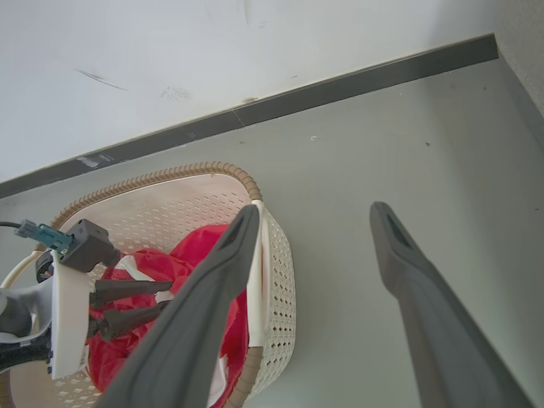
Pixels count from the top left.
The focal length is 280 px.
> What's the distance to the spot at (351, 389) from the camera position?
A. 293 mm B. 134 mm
A
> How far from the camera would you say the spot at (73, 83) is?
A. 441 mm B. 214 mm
A
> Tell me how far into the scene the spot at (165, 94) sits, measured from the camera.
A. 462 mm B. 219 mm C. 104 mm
A
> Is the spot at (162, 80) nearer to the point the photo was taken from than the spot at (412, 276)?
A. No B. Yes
A
